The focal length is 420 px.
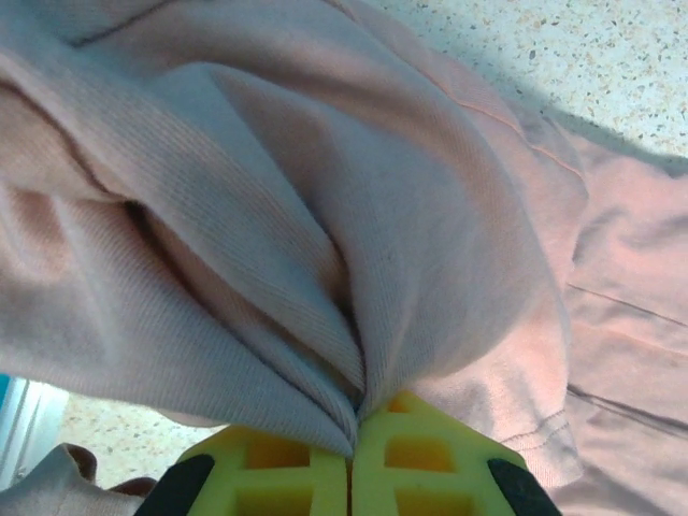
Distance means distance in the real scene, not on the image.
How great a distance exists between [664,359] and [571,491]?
0.09 metres

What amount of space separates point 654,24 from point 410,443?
0.28 m

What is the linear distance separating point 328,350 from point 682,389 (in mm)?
266

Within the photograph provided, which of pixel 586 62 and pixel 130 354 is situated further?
pixel 586 62

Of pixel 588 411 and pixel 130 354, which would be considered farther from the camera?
pixel 588 411

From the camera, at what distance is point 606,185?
233mm

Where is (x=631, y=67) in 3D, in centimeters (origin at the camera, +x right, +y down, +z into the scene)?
(16.2, -10.7, 23.3)

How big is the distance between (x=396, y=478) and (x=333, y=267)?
3.3 cm

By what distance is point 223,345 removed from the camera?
0.06m

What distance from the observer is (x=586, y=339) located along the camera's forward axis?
0.24m

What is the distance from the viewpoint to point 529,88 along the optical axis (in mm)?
241

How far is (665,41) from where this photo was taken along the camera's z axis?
23.0cm

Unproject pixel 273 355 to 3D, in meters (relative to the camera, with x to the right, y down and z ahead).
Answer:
(-0.011, 0.015, 0.063)

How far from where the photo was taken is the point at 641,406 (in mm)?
238

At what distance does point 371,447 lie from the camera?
0.07 meters

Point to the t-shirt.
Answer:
(324, 247)

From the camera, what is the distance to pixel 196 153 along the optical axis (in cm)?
5.8
